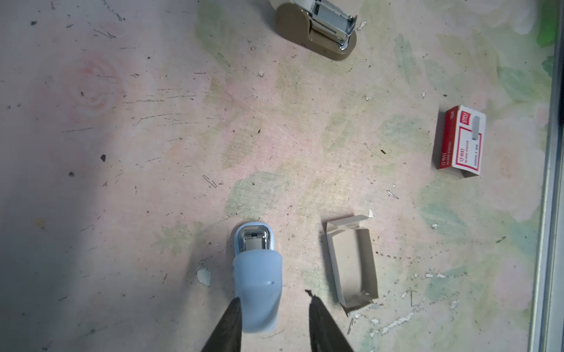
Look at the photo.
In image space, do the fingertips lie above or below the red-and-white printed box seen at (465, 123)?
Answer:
below
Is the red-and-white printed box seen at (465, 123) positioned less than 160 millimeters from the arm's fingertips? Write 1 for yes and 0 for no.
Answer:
0
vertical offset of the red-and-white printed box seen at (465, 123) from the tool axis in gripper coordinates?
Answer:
61 millimeters up
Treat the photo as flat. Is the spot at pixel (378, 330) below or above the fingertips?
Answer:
below
